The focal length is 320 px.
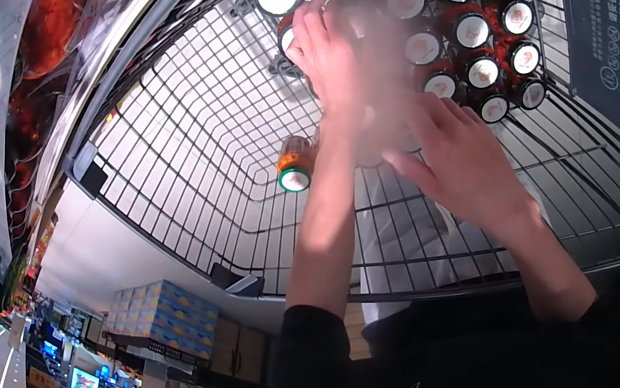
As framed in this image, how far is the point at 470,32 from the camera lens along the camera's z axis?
13.70 inches

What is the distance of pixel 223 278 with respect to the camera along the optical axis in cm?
50.7

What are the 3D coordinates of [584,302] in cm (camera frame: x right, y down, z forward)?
(27.4, 12.6, 22.4)

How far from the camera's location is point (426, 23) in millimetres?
374

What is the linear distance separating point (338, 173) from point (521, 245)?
216mm

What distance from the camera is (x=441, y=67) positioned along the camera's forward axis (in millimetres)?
417

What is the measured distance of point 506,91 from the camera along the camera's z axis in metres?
0.44

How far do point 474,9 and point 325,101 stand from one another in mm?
248

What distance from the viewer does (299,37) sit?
0.35m

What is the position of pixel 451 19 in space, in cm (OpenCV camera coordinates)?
(18.5, -23.7, 35.3)

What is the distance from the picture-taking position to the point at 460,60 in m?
0.42

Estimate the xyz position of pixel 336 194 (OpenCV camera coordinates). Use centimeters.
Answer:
(3.0, 0.0, 36.2)

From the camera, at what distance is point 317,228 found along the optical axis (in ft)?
1.16

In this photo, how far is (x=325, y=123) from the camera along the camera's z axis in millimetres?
377
